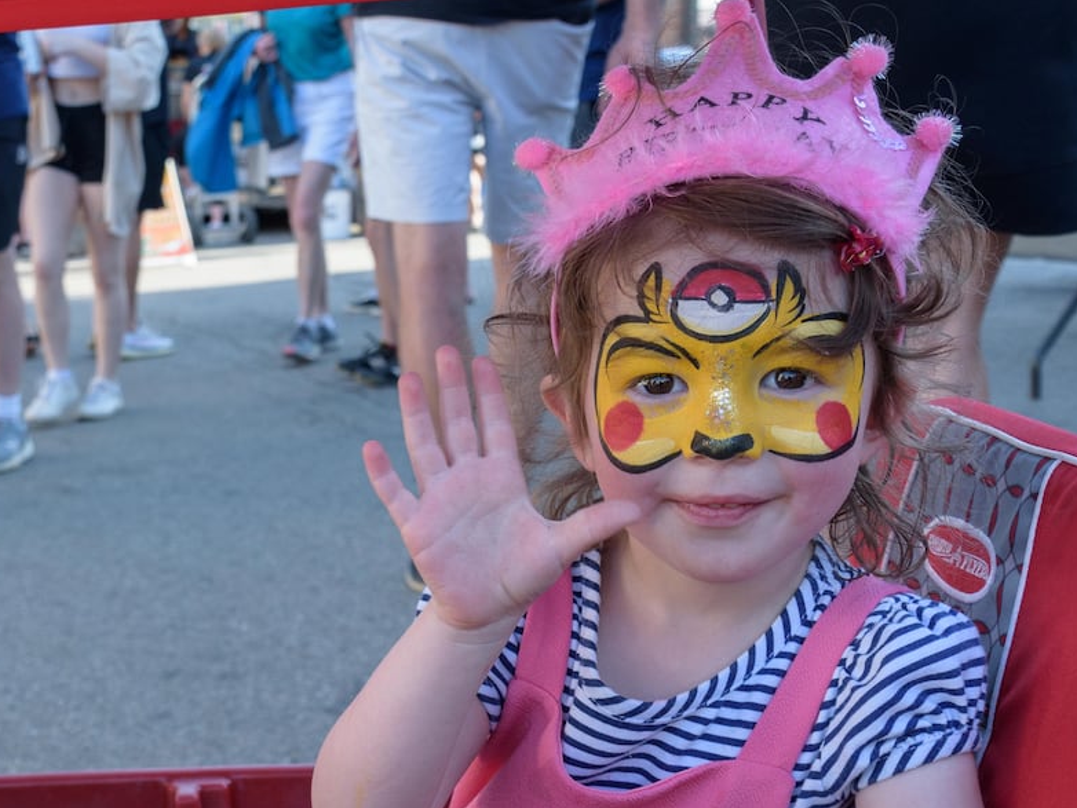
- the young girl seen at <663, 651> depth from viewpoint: 118 centimetres
